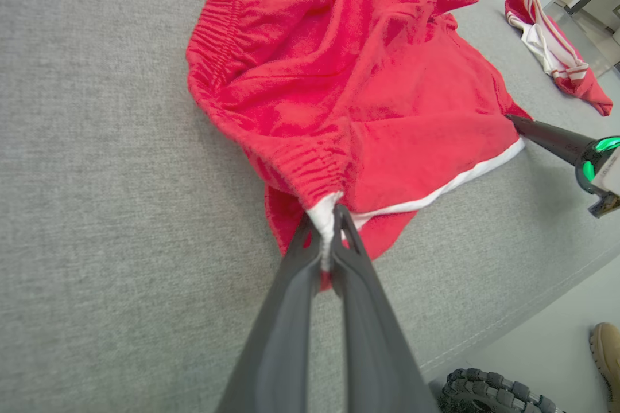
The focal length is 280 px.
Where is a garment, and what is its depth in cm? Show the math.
Position in the image: (543, 39)
Edges: (543, 68), (572, 46)
Apparent size = sqrt((572 - 543)^2 + (68 - 46)^2) = 36 px
Physical size ≈ 5.2 cm
Depth = focal length * physical size / apparent size = 280 * 5.2 / 36 = 40.4 cm
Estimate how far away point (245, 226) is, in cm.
12.9
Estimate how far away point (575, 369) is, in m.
0.632
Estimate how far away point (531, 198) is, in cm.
24.1
